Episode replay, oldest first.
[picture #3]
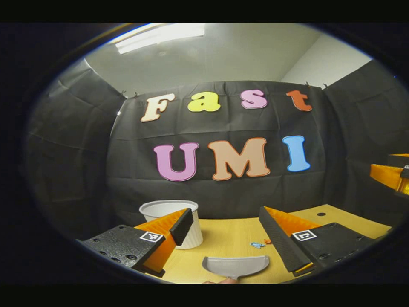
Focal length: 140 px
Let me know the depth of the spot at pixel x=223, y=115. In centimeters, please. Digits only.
82.2

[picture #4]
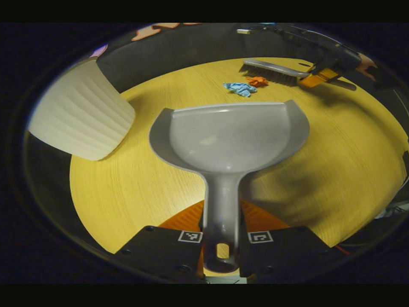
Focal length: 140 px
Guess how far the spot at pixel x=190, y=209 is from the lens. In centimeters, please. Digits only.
11.8

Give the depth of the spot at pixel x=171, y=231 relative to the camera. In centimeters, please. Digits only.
7.7

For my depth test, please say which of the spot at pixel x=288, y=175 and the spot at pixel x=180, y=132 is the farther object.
spot at pixel x=180, y=132

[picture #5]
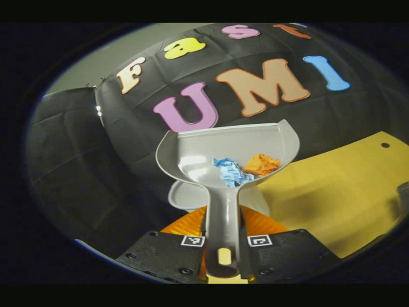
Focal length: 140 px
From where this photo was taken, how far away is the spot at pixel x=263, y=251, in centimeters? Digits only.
5.0

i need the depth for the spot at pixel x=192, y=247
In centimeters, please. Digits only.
6.1

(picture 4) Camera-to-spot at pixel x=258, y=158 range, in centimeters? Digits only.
17.3

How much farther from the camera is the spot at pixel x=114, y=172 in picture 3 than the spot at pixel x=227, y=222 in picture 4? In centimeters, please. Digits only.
81.1

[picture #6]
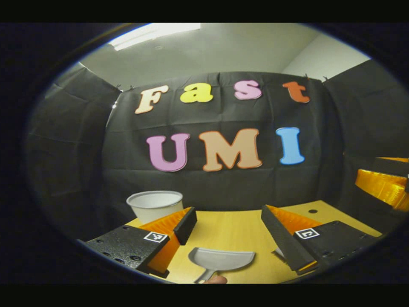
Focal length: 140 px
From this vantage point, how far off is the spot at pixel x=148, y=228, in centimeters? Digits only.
9.6

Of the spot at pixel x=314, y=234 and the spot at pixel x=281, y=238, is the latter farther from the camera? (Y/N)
Y

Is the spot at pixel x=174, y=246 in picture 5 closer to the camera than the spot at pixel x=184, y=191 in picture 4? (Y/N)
Y

